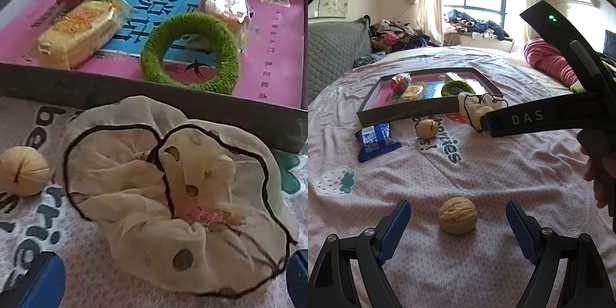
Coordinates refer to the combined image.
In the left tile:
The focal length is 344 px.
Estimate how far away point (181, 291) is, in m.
0.140
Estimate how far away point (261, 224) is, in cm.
14.9
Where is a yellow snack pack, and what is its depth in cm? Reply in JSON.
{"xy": [81, 33], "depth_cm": 24.5}
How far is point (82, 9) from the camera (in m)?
0.265
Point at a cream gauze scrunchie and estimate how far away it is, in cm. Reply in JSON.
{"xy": [176, 203], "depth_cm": 15.4}
